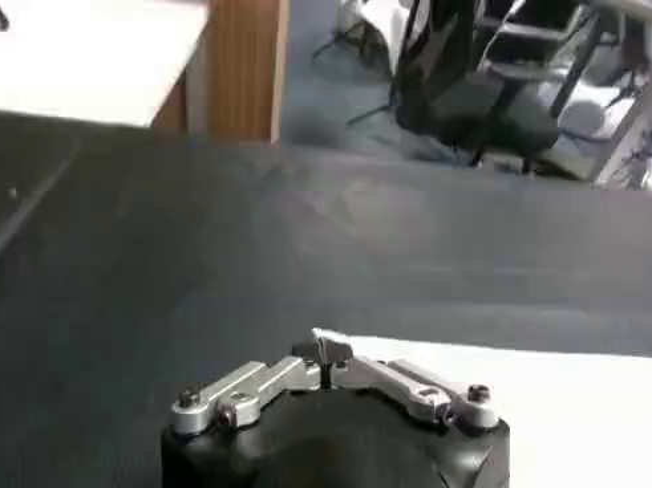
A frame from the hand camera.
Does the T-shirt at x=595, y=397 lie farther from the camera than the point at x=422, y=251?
No.
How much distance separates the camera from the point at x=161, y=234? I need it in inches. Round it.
About 11 in.
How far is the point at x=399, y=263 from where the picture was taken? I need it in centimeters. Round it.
About 30 cm.
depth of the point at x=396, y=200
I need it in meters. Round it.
About 0.36 m.
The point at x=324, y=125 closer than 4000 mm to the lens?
Yes.
